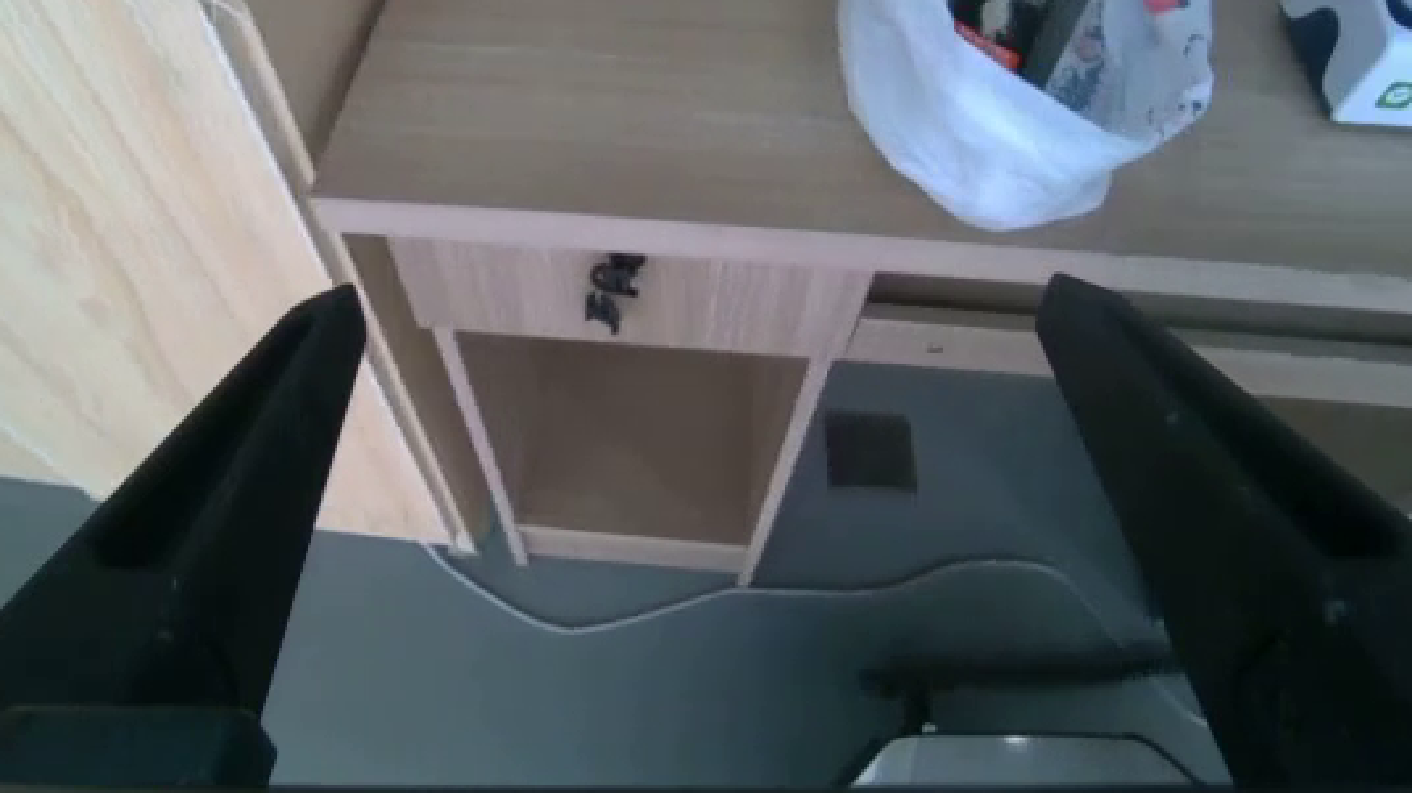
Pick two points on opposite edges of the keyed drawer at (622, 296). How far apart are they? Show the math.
True size ~ 27.7 cm
Edges: (404, 281), (858, 314)
Size in the image = sqrt((858 - 404)**2 + (314 - 281)**2) = 455 px
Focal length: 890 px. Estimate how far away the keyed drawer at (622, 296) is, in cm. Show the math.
Depth = focal length * true size / size in the image = 890 * 27.7 / 455 = 54.2 cm
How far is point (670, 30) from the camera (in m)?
0.537
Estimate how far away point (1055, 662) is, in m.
1.003
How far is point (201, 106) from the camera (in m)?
0.461
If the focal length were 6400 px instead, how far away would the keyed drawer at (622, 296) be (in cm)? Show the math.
Depth = focal length * true size / size in the image = 6400 * 27.7 / 455 = 389.6 cm
